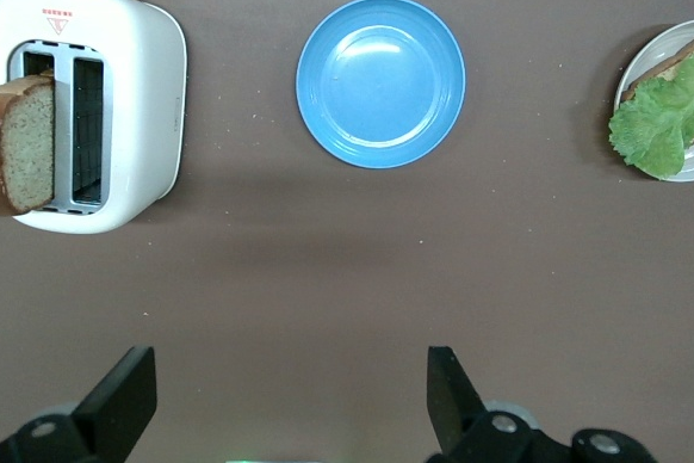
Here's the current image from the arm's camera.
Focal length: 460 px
- The toaster located at (x=112, y=48): still ahead of the fingertips after they advance 30 cm in the direction they face?
= no
- What two moves in the plane perpendicular to the gripper's axis would put the TCP in line with the toaster located at (x=112, y=48)? Answer in centimeters.
= left: 16.7, then up: 15.5
- Relative to my fingertips, how far to the side is the bread slice located at (x=12, y=123)? Answer in centimeters.
= left: 22.2
- Relative to the gripper, how far over to the left or right is the blue plate located at (x=380, y=69)? Answer in centimeters.
= right: 8.0
- Should the gripper go up or down in the onboard camera view so it's aimed squarely at the bread slice located at (x=12, y=123)?
= up
